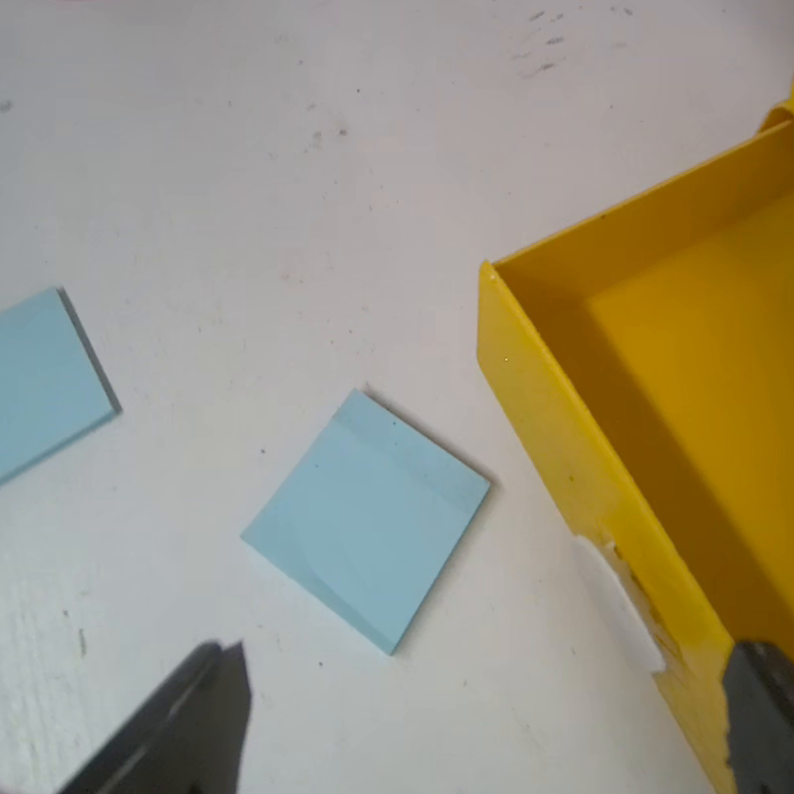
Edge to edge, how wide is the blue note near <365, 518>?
8 cm
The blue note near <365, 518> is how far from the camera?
29 cm
